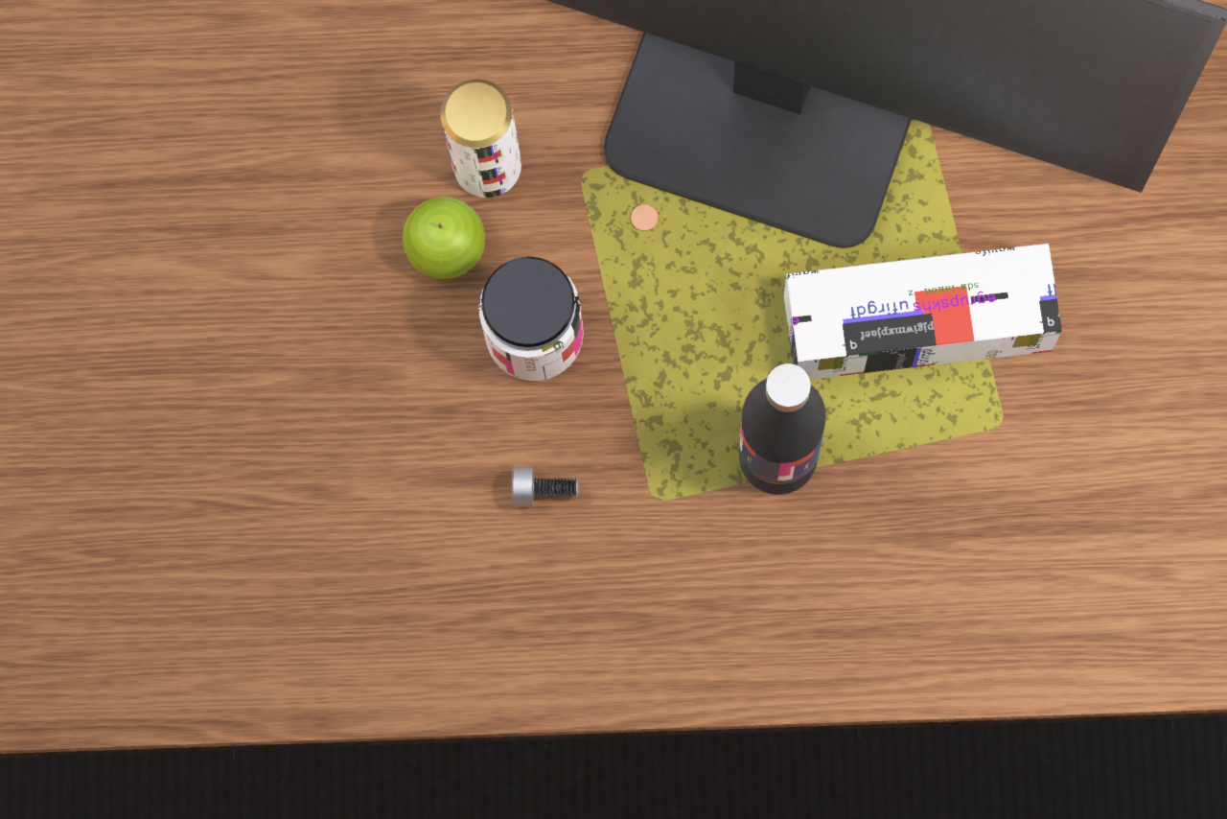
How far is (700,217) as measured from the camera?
231.6cm

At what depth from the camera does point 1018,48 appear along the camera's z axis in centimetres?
200.9

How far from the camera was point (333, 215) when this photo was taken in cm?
232.4

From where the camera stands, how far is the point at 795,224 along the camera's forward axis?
2.303m

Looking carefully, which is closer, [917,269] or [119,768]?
[917,269]

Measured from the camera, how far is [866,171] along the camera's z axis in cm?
231.1

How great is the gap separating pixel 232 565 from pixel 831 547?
1.486 ft

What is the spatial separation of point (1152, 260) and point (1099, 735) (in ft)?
2.577

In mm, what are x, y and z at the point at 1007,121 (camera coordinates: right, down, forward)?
(283, -207, 2149)

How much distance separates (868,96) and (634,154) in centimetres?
21.1

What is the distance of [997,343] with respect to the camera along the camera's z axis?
2.241 meters

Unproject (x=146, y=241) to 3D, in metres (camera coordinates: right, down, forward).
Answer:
(-0.363, -0.131, 2.323)

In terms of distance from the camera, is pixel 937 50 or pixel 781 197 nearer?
pixel 937 50

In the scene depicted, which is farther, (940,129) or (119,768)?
(119,768)

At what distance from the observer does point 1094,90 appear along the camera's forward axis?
80.10 inches

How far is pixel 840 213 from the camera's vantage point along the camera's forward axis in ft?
7.559

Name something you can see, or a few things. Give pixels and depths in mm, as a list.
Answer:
- bottle (781, 431): 2103 mm
- bolt (537, 486): 2251 mm

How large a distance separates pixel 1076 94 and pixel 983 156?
10.71 inches
